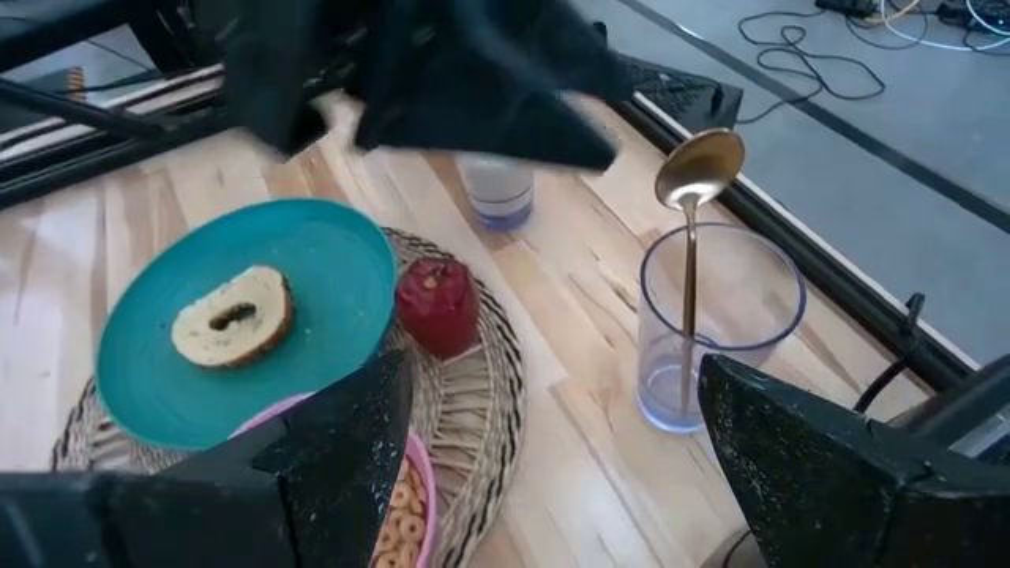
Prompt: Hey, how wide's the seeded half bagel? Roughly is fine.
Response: 98mm.

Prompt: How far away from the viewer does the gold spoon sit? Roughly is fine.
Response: 271mm.

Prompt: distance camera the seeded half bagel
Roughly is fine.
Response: 431mm.

